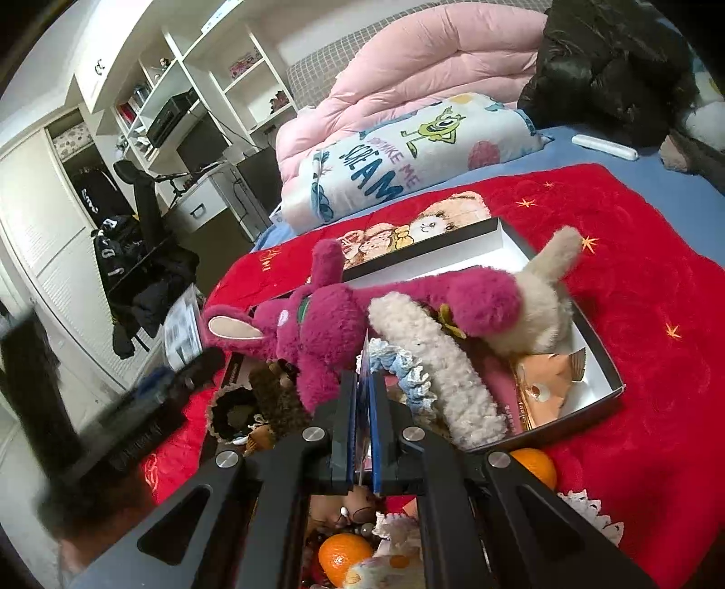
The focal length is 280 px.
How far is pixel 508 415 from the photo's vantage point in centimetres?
14.3

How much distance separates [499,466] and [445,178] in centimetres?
55.0

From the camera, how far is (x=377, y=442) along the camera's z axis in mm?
75

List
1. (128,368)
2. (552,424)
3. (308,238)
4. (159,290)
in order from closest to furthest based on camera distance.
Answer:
(552,424) < (308,238) < (159,290) < (128,368)

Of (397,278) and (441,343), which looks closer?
(441,343)

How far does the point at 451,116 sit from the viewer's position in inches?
20.68

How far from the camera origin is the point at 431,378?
143 mm

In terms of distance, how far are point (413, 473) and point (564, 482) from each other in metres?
0.123

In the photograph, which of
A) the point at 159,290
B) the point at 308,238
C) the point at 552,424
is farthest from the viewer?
the point at 159,290

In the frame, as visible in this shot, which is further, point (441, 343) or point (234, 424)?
point (234, 424)

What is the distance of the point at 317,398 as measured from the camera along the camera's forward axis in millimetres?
188

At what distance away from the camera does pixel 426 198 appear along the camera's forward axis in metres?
0.440

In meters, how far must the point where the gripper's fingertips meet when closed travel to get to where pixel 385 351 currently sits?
0.025

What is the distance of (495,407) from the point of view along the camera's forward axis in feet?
0.439

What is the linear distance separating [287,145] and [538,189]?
0.928 m

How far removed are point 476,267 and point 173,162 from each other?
6.861 feet

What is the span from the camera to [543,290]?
13.7cm

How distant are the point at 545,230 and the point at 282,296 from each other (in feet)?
1.030

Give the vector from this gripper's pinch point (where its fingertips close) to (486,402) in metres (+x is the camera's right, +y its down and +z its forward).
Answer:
(0.067, 0.015, 0.005)

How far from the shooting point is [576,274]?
197mm

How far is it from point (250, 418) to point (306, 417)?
6.3cm

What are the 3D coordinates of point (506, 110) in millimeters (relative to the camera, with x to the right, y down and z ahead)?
(318, -432, 437)

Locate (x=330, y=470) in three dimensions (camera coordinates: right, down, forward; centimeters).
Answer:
(-0.9, 4.5, 6.8)

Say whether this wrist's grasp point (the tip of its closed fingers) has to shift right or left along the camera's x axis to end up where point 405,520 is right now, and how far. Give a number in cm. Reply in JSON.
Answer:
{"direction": "right", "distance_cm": 1.9}

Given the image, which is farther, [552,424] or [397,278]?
[397,278]

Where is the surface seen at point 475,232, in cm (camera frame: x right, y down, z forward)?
(11.8, -7.8, 26.5)

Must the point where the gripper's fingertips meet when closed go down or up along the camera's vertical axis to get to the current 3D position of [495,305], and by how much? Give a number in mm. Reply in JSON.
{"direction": "up", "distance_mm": 38}
